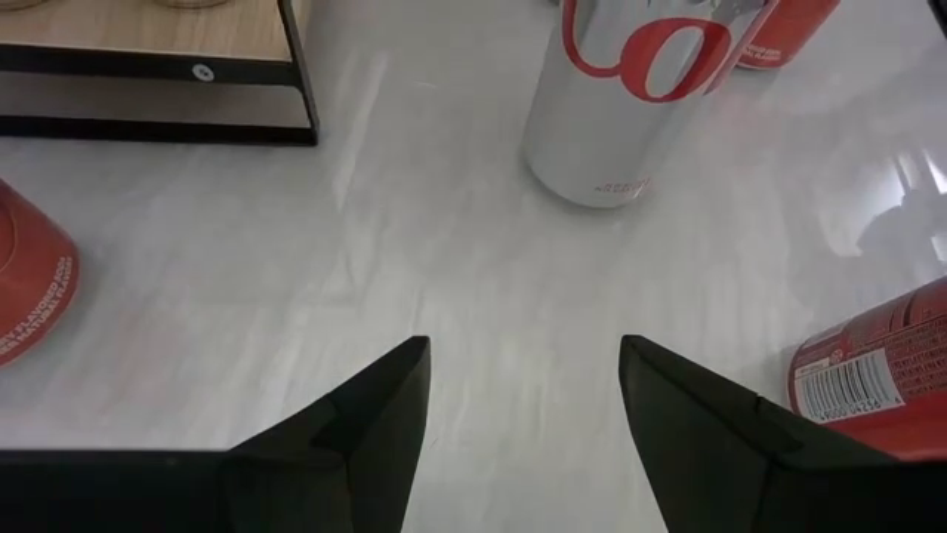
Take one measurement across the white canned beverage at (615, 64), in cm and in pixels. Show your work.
Actual span: about 5.5 cm
Edges: (558, 26), (691, 114)
Span in pixels = sqrt((691 - 558)^2 + (114 - 26)^2) = 159 px
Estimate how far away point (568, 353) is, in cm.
18.9
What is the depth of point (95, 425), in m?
0.16
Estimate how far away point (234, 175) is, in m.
0.21
